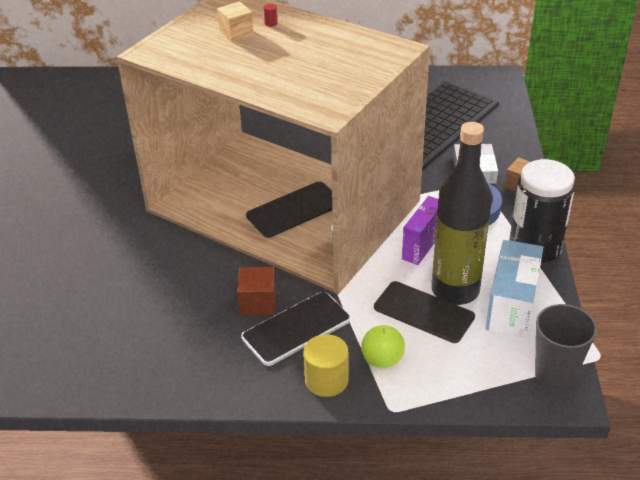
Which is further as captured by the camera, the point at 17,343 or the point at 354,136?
the point at 17,343

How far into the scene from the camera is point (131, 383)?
130.9cm

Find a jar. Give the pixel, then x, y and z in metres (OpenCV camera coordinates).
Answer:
(543, 206), at (0.338, -0.051, 1.391)

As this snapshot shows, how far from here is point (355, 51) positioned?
1.389m

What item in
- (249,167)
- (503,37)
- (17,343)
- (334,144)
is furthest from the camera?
(503,37)

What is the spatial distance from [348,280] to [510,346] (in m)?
0.271

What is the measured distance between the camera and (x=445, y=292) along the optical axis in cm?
140.1

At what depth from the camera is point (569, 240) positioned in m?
2.899

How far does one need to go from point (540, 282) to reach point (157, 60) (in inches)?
26.84

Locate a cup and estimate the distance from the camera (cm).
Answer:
(558, 358), 122.5 cm

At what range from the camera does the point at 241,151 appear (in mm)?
1707

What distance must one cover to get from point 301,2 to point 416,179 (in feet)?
1.704

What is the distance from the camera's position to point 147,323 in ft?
4.581

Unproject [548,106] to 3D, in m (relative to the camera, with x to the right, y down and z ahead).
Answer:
(0.742, -0.433, 2.987)

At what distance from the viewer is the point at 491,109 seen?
179.1 cm

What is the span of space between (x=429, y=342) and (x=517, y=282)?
15.5cm

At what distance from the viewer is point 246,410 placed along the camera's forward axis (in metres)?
1.269

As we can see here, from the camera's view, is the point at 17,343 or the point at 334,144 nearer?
the point at 334,144

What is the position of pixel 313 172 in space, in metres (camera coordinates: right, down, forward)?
(-0.012, -0.121, 1.654)
